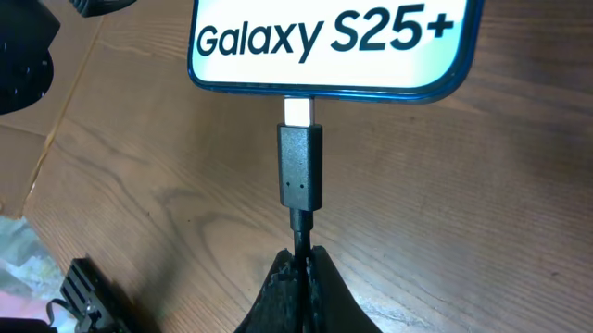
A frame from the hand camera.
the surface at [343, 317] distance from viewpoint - 57 mm
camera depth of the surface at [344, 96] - 72 mm
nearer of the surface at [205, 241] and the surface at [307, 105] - the surface at [307, 105]
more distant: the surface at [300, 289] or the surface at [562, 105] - the surface at [562, 105]
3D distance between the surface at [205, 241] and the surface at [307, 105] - 346 mm
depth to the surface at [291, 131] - 86 mm
